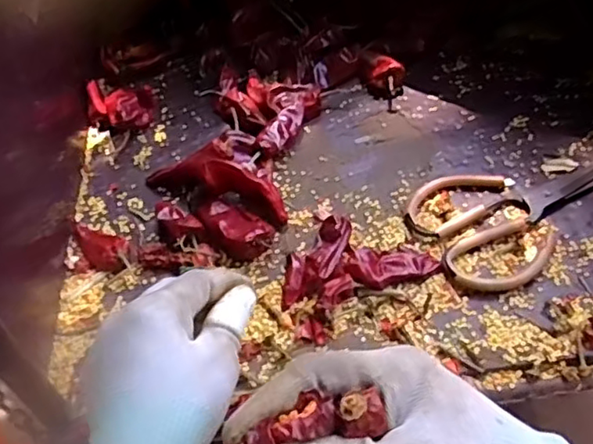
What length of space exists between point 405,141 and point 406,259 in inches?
5.55

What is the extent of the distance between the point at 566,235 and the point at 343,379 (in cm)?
30.6

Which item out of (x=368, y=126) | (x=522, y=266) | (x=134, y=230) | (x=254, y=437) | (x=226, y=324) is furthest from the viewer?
(x=368, y=126)

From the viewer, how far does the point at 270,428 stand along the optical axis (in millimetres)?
251

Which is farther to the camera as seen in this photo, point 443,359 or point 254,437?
point 443,359

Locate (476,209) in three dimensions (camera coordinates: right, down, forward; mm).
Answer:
(147, -11, 505)

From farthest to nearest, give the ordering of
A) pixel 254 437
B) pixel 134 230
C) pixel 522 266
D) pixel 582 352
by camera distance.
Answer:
pixel 134 230 → pixel 522 266 → pixel 582 352 → pixel 254 437

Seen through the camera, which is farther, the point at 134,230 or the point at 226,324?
the point at 134,230

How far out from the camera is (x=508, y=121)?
58.2 cm

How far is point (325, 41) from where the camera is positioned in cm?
64.4

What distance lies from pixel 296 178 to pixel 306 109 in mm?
78

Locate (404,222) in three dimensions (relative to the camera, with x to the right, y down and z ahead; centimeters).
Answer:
(9.0, 0.0, 51.2)

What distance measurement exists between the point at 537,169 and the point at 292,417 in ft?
1.241

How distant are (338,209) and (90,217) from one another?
21.4 centimetres

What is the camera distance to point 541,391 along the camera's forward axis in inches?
16.74

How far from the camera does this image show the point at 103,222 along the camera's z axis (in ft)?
1.756

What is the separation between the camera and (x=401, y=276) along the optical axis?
0.470 metres

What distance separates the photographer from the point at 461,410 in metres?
0.251

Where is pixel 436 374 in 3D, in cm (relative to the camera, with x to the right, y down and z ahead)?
(5.9, 6.5, 26.5)

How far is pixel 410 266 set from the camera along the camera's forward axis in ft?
1.562

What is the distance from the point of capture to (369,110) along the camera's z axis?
60.7cm

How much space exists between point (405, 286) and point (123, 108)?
1.011 feet

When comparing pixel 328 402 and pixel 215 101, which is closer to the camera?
pixel 328 402
